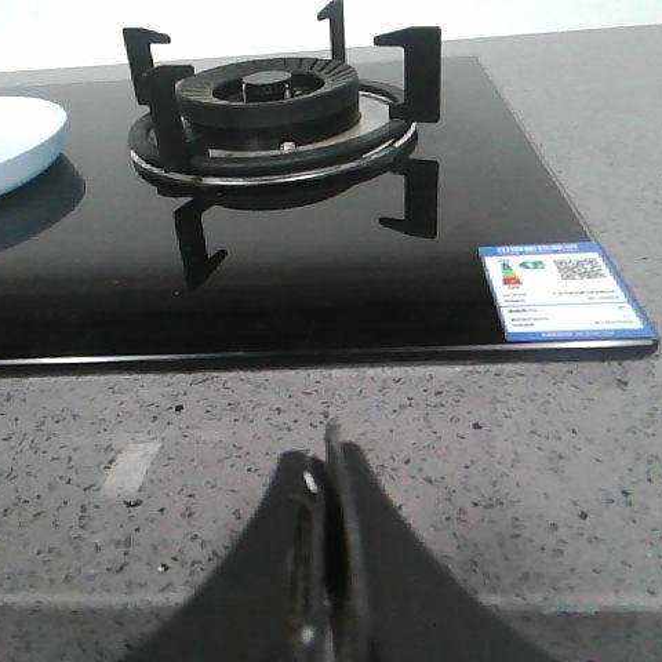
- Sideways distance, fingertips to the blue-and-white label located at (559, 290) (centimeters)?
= right 8.6
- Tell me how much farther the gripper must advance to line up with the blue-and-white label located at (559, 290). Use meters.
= 0.136
